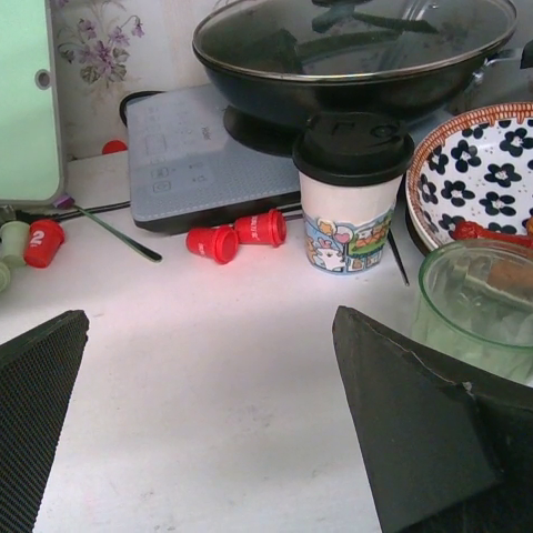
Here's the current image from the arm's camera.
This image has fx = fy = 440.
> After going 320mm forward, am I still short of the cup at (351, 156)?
no
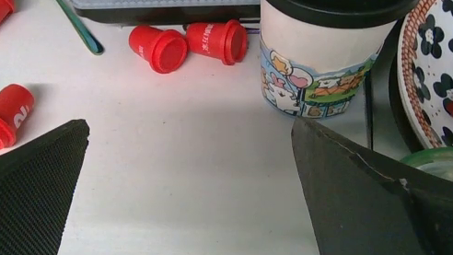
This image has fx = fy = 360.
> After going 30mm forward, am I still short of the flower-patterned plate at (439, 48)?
yes
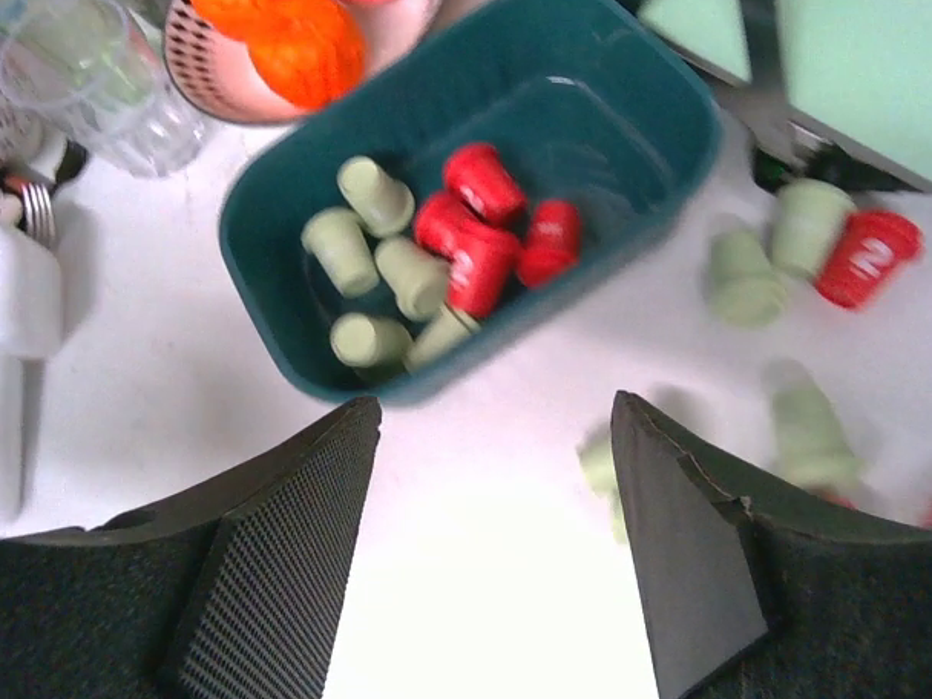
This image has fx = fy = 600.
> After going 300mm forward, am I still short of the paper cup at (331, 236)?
no
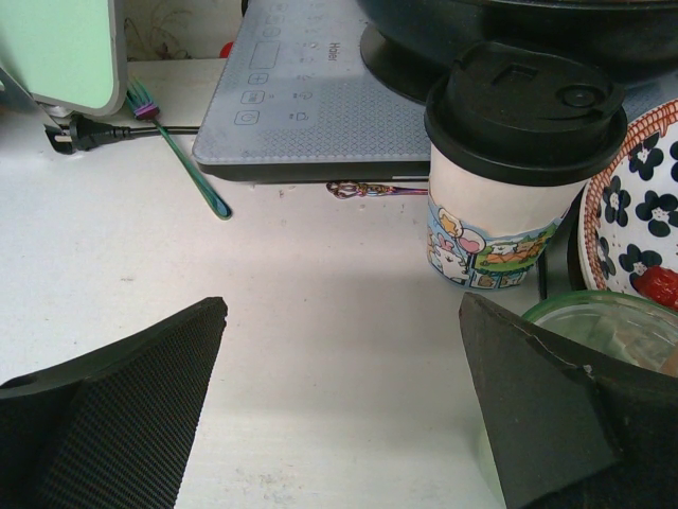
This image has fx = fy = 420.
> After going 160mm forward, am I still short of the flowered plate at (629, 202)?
no
